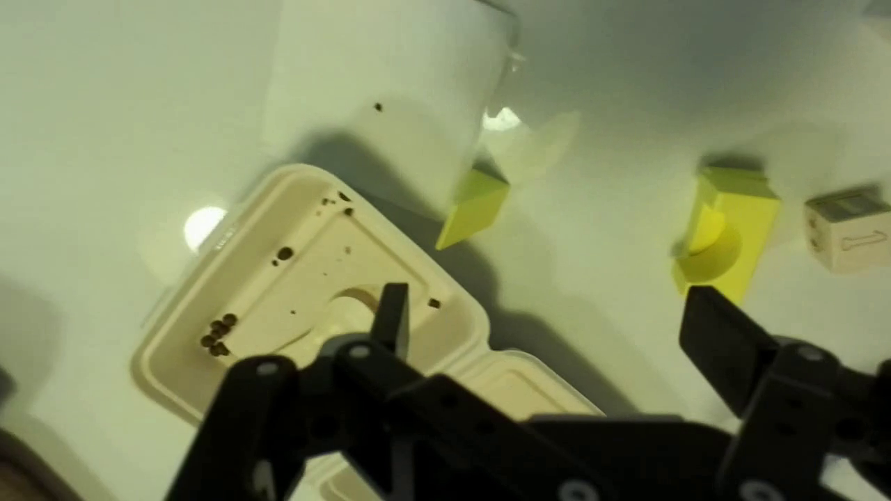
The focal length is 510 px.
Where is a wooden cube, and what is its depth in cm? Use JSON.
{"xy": [853, 233], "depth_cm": 25.7}
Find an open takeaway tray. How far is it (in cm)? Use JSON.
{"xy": [313, 241], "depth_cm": 34.2}
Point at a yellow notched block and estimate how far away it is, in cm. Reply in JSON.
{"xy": [752, 222], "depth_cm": 24.9}
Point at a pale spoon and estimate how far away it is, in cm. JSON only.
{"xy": [348, 317], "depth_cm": 35.0}
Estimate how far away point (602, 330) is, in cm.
34.1
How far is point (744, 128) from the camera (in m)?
0.270
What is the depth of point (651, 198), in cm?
29.5
